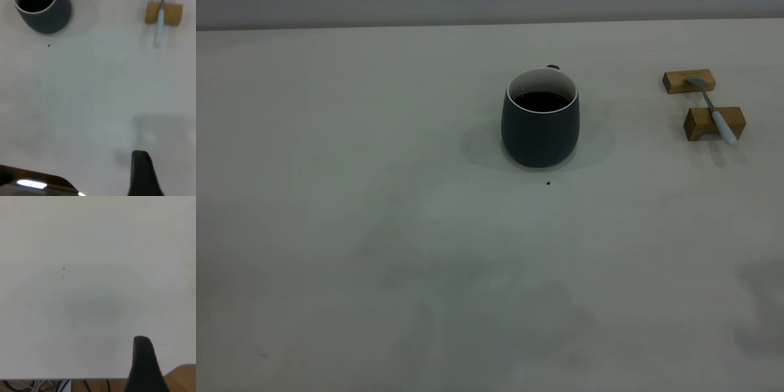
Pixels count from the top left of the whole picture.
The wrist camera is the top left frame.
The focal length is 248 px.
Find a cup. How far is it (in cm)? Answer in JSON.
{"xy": [45, 16], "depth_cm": 43.3}
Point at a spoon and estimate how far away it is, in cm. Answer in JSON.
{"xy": [160, 24], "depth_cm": 45.3}
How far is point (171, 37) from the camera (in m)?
0.47
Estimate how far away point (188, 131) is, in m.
0.45
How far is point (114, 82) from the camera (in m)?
0.47
